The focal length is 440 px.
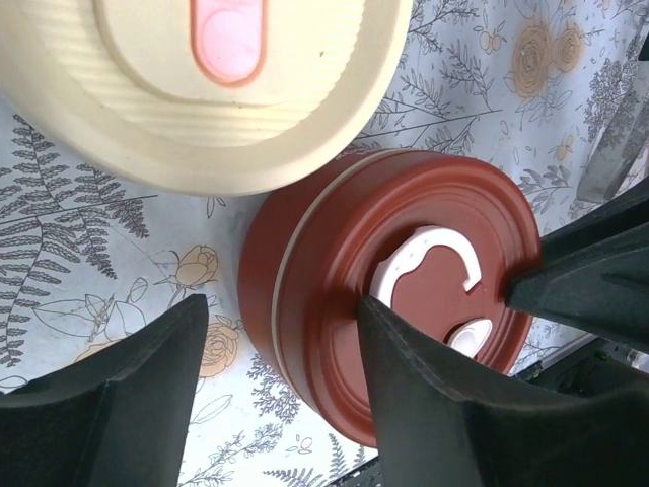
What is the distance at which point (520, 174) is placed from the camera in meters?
0.298

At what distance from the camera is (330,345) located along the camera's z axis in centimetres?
15.0

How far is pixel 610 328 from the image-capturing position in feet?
0.602

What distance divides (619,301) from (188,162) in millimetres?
174

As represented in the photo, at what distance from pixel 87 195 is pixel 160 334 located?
2.85 inches

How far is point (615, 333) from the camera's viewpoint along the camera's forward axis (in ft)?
0.596

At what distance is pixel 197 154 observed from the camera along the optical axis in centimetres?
10.2

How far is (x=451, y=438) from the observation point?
7.4 cm

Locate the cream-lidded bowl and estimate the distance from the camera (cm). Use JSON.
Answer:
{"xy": [163, 113], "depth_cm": 9.6}

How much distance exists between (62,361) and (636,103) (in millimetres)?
413

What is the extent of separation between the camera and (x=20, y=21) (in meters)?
0.074

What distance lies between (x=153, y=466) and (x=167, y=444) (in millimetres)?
11

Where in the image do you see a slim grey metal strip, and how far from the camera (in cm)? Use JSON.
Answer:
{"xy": [613, 152], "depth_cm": 34.3}

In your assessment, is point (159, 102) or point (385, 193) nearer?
point (159, 102)

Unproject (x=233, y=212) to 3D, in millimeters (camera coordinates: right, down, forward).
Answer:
(-38, -13, 180)

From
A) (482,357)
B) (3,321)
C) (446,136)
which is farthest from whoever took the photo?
(446,136)

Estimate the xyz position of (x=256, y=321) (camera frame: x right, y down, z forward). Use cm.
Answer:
(-2.7, 3.1, 17.2)

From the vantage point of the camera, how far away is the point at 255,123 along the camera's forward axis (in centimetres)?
11.1

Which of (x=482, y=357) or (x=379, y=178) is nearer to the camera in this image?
(x=379, y=178)
